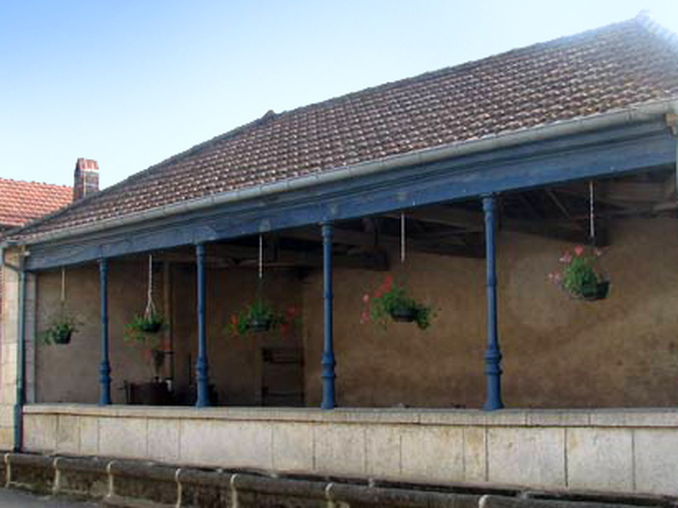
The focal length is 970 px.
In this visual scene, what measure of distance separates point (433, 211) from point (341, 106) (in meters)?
4.42

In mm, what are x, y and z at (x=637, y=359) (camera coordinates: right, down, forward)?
(3836, 1350, 12251)

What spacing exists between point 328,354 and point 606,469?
11.8 feet

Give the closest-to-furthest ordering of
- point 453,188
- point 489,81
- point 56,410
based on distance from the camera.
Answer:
point 453,188, point 489,81, point 56,410

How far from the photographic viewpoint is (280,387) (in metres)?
17.0

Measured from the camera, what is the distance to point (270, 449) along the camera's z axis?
11122 mm

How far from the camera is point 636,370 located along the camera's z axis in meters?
12.3

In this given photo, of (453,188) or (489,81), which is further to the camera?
(489,81)

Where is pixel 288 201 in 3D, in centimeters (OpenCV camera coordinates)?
(-58, -61, 1141)

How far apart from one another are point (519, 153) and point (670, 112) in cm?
163

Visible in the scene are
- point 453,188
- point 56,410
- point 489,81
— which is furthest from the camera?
point 56,410

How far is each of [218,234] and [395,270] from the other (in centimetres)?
379

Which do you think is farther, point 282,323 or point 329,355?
point 282,323

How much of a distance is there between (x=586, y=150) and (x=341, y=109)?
645cm

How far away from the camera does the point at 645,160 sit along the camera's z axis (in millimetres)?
8224

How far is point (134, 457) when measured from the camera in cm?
1303

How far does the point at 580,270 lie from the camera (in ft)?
30.5

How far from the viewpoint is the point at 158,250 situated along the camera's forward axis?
13.3m

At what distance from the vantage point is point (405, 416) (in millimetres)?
9734

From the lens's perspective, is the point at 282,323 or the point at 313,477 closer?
the point at 313,477

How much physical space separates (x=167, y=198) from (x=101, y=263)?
1481mm

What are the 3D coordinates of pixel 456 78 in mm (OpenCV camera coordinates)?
(1576, -2352, 13022)

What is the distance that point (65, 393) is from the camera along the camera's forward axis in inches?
619
